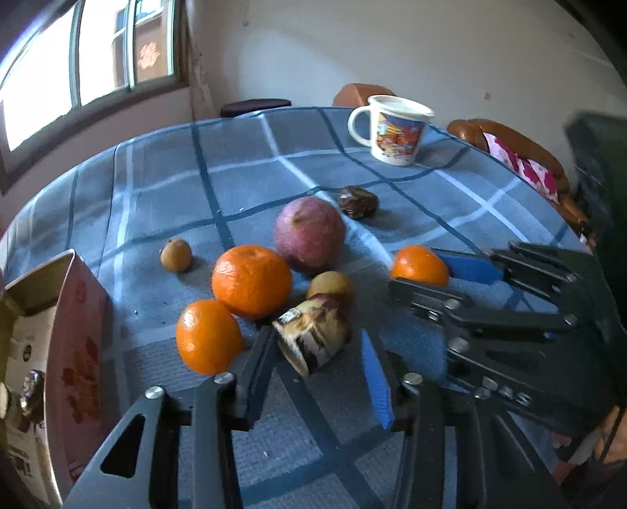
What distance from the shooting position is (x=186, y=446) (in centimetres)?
8.8

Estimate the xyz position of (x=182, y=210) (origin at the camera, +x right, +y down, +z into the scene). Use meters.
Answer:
(-0.136, -0.060, 0.213)

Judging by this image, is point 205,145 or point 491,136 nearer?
point 205,145

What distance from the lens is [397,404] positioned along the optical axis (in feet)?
0.218

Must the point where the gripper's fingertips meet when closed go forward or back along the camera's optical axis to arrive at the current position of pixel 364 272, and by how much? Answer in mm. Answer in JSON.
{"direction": "forward", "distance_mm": 43}

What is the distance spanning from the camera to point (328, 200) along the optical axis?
228mm

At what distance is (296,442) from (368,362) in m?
0.055

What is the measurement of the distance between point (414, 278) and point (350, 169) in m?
0.217

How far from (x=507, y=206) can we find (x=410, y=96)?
7.792 feet

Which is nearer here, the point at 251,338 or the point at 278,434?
the point at 278,434

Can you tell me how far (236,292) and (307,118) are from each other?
331mm

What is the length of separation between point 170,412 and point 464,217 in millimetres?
312

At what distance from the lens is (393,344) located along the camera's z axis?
0.137 m

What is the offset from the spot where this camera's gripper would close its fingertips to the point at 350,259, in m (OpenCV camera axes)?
(0.026, -0.043, 0.052)

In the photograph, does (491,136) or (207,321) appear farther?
(491,136)

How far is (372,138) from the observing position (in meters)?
0.326

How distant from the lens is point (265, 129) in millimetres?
305

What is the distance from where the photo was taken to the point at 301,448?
0.307 feet

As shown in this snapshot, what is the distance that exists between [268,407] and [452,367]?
0.089 meters

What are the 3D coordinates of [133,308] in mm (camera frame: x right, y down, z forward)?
(-130, 27, 135)

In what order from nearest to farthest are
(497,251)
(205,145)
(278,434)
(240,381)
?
1. (240,381)
2. (278,434)
3. (497,251)
4. (205,145)

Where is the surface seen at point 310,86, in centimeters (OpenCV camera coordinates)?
(-4.6, -176.9, 182.7)

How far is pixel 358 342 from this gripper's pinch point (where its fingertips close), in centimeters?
2.7

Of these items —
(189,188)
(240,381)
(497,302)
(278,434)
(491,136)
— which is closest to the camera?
(240,381)

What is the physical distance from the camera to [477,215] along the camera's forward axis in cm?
24.8

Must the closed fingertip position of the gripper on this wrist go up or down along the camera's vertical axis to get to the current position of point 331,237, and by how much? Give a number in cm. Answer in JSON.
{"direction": "up", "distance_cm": 5.4}

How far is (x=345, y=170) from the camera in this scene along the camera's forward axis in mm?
295
